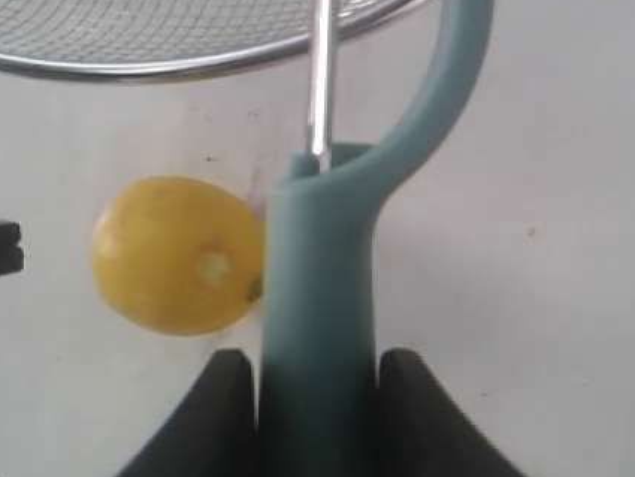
How far from the camera would you say the peeler located at (320, 284) is? 10.8 centimeters.
Which is the closer of the two, the spot at (423, 114) or the spot at (631, 242)? The spot at (423, 114).
I'm wondering how far the peeler located at (320, 284) is from the lemon located at (178, 256). 14.8 centimeters.
The spot at (344, 301) or the lemon located at (178, 256), which one's closer? The spot at (344, 301).
In this picture, how far from the camera is the spot at (513, 190)? 26.0 centimeters.
camera to the spot at (460, 45) distance pls 11.9 centimeters.
How far is it from the spot at (211, 187) over to the spot at (460, 45)? 16.5 centimeters.
